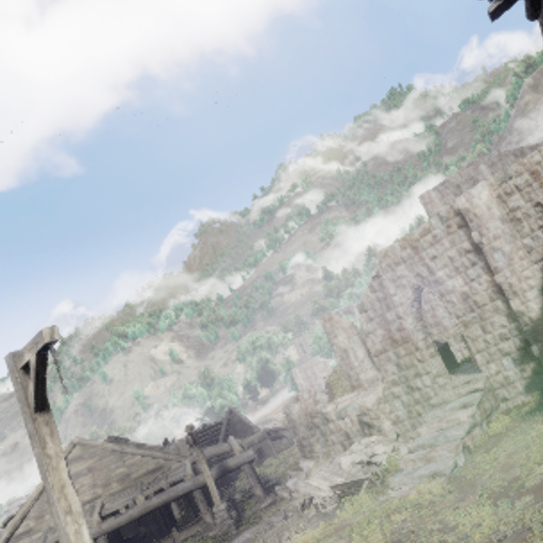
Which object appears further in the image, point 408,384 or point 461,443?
point 408,384

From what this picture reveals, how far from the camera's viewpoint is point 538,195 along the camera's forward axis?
17.5 meters

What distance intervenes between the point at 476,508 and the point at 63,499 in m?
10.0

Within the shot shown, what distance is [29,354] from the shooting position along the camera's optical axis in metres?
8.39

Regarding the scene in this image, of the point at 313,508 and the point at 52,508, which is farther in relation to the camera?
the point at 313,508

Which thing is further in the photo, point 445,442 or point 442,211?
point 442,211

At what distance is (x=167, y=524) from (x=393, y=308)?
1562 centimetres

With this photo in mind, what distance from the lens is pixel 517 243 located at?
18155mm

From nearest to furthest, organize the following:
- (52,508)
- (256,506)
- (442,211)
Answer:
(52,508) < (442,211) < (256,506)

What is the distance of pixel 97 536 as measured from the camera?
27.1 m

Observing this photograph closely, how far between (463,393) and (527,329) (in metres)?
3.59

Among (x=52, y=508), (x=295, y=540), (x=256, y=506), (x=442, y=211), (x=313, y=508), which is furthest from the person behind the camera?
(x=256, y=506)

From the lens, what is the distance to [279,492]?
1105 inches

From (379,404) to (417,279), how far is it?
5.92 meters

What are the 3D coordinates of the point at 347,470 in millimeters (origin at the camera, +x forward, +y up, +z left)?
(24241, -8079, -3340)

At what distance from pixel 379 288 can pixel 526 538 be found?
1379 centimetres

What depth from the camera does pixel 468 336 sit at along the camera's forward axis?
67.9 ft

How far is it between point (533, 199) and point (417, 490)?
9841mm

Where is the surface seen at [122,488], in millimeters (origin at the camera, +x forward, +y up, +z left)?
(30088, -10188, 6773)

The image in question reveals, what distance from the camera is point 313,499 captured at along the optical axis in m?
21.5

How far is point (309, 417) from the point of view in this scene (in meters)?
28.6

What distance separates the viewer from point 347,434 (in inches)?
1053

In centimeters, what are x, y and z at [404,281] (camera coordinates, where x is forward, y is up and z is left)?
(2249, -32, -546)
